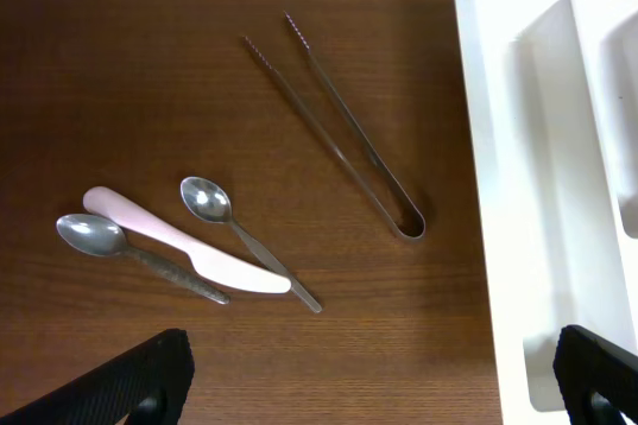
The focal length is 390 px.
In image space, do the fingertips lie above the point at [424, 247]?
no
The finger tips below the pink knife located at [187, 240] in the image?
yes
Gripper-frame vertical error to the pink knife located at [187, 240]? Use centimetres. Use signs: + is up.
-7.4
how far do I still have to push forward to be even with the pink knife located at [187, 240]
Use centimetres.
18.0
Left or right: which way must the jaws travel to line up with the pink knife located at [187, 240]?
left
